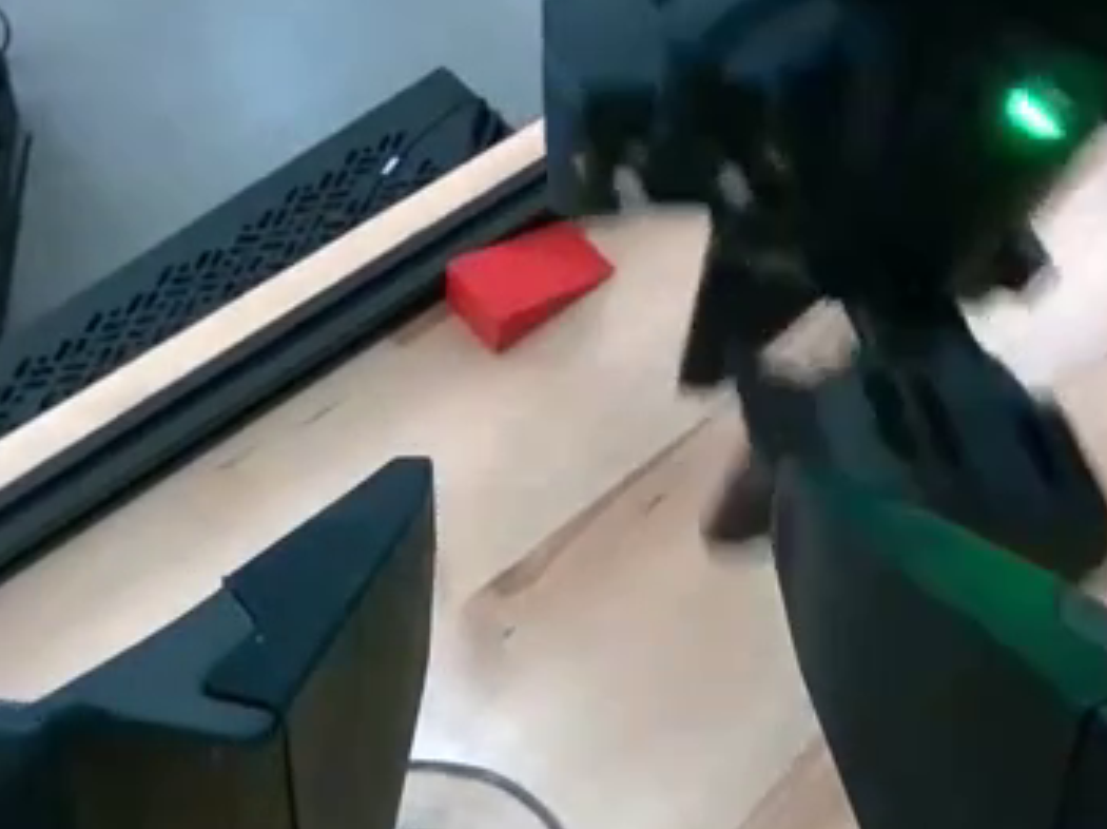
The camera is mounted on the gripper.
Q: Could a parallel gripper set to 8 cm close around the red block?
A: Yep.
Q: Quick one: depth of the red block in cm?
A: 37.4 cm.
